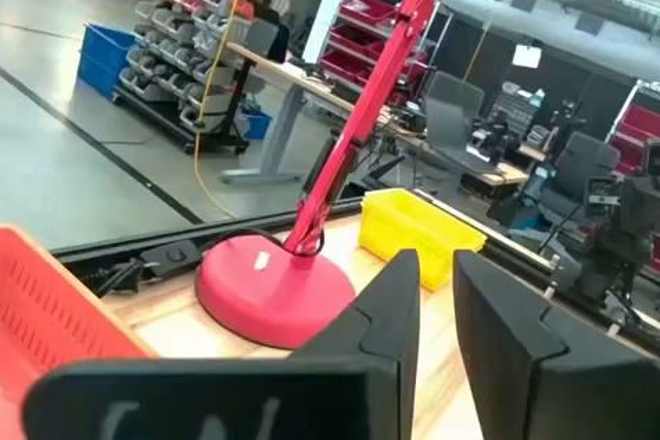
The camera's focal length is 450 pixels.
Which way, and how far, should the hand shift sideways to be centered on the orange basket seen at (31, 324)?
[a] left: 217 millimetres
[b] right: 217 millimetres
[a] left: 217 millimetres

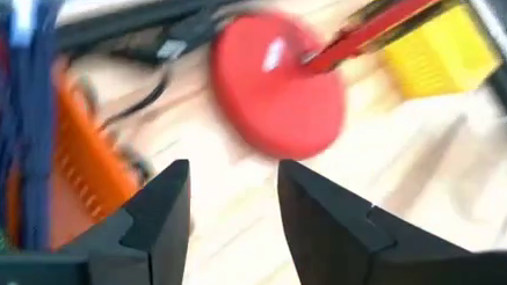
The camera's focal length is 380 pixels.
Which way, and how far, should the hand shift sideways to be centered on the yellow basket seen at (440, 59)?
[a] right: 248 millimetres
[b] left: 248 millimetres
[a] right: 248 millimetres

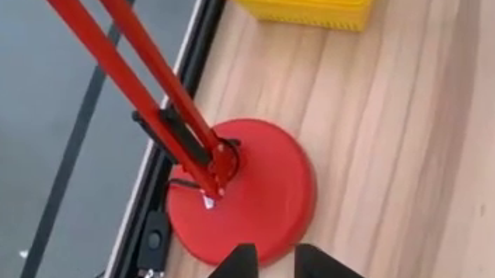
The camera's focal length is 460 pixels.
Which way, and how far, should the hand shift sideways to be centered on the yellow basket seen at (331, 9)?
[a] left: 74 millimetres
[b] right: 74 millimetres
[b] right: 74 millimetres

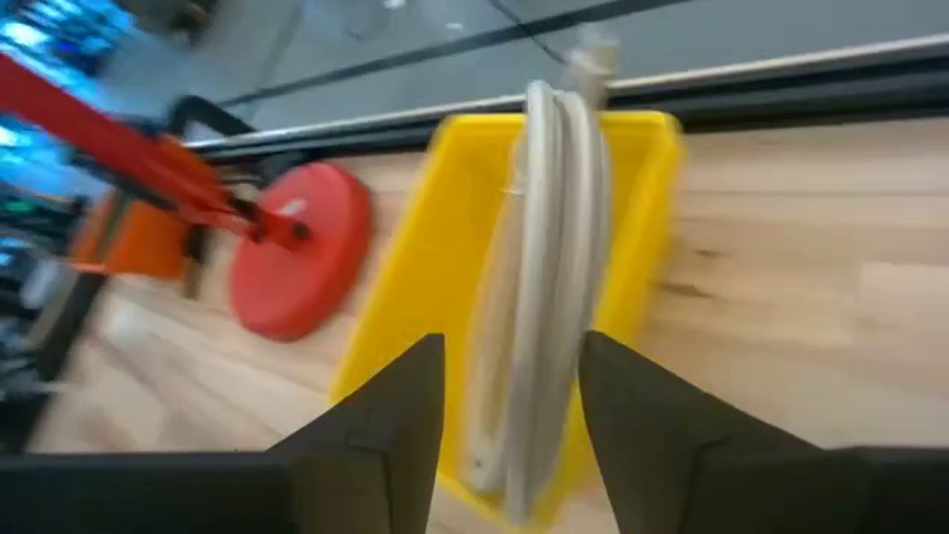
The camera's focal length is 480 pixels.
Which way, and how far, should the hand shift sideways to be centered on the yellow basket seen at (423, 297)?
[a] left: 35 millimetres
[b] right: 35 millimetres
[a] left: 35 millimetres

